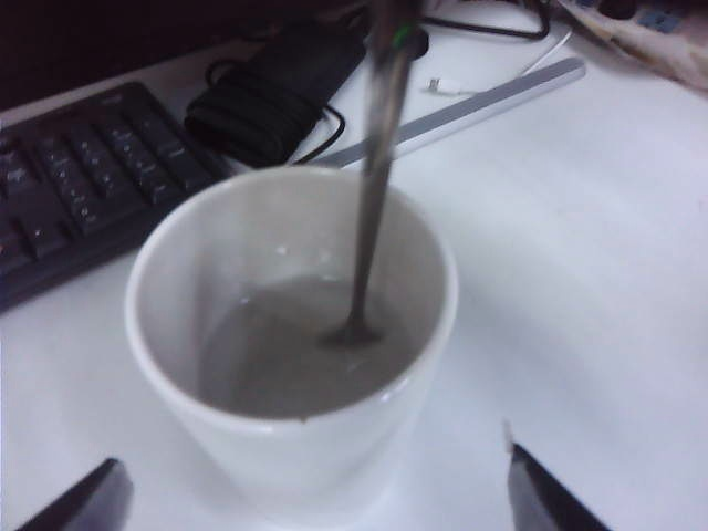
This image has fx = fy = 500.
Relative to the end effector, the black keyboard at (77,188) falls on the left.
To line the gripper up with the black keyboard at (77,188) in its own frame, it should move 15 cm to the left and 2 cm down.
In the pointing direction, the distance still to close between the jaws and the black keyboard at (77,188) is 21 cm.
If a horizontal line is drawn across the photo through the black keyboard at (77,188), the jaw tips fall below it.
